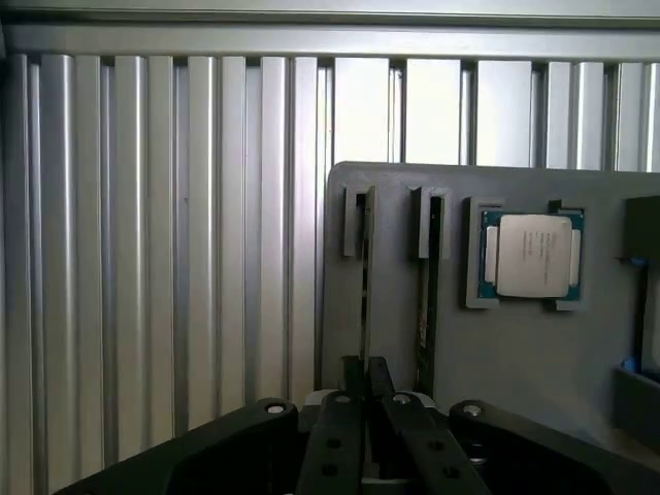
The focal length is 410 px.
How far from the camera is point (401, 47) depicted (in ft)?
0.730

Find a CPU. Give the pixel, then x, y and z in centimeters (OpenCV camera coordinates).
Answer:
(531, 257), at (10.2, 0.2, 20.4)

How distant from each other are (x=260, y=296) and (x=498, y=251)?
12.8 centimetres

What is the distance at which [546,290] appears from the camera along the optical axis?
8.06 inches

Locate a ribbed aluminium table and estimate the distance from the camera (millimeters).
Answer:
(155, 259), 225 millimeters

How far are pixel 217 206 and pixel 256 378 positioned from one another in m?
0.099

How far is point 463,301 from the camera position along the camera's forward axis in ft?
0.714

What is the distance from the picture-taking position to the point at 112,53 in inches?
8.71

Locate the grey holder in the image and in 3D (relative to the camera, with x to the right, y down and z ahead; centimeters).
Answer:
(465,360), at (7.4, 5.8, 21.9)

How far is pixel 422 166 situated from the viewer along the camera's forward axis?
0.217 metres

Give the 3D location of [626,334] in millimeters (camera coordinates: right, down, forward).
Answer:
(162, 45, 219)

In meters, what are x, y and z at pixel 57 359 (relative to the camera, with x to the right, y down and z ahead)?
(-0.153, 0.060, 0.225)

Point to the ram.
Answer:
[365,279]

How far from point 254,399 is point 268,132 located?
0.488ft

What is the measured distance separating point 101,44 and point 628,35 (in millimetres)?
292

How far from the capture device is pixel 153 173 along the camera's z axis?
0.736 feet

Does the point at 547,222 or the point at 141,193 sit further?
the point at 141,193

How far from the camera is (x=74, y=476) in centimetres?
22.6

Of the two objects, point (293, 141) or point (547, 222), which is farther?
point (293, 141)

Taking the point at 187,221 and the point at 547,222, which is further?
the point at 187,221

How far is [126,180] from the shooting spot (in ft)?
0.734
